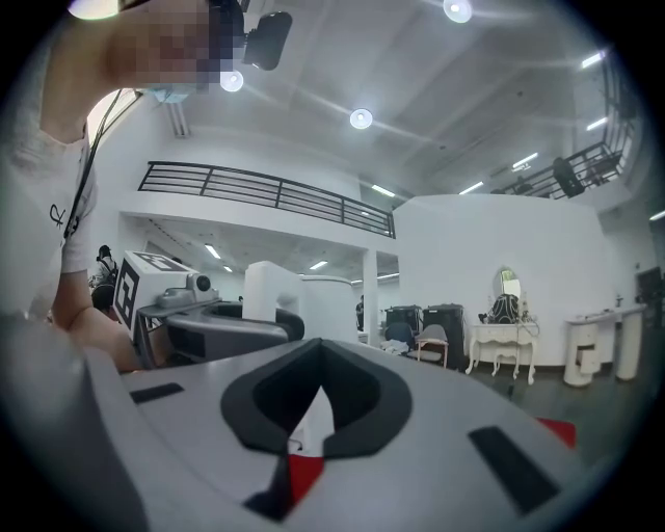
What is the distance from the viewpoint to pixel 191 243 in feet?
10.61

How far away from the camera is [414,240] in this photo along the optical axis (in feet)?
10.04

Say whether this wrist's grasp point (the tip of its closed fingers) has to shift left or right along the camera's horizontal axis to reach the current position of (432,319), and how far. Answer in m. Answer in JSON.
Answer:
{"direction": "right", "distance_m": 1.526}

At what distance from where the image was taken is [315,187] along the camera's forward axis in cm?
322.9

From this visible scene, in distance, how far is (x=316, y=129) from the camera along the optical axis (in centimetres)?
300.4

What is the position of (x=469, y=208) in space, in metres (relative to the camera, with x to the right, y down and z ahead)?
(2.377, -0.972, 2.056)

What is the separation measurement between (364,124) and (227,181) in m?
3.04

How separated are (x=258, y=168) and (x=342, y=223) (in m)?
2.16

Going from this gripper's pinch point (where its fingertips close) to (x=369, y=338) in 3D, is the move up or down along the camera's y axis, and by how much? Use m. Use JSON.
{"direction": "down", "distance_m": 1.436}

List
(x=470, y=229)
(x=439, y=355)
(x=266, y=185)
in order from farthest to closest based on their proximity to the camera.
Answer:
(x=266, y=185) > (x=470, y=229) > (x=439, y=355)

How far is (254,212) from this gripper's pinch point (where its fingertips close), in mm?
2958

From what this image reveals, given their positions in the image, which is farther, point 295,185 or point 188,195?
point 295,185

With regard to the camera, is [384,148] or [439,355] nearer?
[439,355]

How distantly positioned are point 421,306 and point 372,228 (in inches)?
79.30

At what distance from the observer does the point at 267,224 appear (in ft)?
8.61

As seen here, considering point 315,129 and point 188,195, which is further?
point 315,129

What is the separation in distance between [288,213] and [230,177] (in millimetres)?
1410

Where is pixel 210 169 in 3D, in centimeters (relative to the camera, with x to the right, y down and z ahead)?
(-230.1, -186.0, 234.0)

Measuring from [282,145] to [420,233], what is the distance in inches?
149.17

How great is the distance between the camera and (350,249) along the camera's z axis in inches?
133.24

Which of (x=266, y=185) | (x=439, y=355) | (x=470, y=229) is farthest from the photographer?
(x=266, y=185)

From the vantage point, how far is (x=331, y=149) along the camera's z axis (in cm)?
350.6

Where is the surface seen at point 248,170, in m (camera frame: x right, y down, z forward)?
(-1.615, -1.911, 2.691)

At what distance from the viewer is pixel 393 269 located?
4.29 m

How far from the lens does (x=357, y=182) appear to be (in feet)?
12.63

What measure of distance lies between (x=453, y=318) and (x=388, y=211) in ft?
11.24

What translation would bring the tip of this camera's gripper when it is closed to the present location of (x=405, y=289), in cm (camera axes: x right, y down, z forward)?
(161.3, 44.7, 297.1)
